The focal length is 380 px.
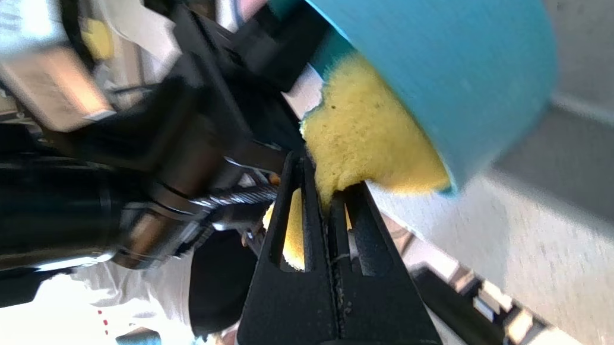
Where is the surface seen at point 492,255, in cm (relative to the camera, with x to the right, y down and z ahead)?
(16.3, 7.3, 34.9)

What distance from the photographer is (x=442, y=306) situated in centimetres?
48.0

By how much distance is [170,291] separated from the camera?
0.98 metres

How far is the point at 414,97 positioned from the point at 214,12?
0.58m

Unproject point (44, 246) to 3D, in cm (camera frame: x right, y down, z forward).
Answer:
(-12.2, 3.4, 17.0)

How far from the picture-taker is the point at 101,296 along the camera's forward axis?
42.34 inches

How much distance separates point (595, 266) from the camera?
11.45 inches

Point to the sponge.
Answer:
[370,136]

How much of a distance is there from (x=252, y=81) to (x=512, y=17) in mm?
111

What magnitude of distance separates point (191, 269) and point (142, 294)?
0.16 meters

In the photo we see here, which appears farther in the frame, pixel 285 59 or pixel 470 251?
pixel 470 251

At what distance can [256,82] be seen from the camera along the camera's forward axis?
7.31 inches

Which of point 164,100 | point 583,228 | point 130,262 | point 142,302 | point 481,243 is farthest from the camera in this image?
point 142,302

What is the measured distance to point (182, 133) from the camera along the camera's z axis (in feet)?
0.61

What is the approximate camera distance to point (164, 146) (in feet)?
0.62

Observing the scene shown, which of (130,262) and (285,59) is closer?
(285,59)

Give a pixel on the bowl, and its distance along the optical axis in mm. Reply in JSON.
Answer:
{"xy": [435, 37], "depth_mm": 109}

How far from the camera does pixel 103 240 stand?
193 mm

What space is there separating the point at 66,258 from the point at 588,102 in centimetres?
50.6
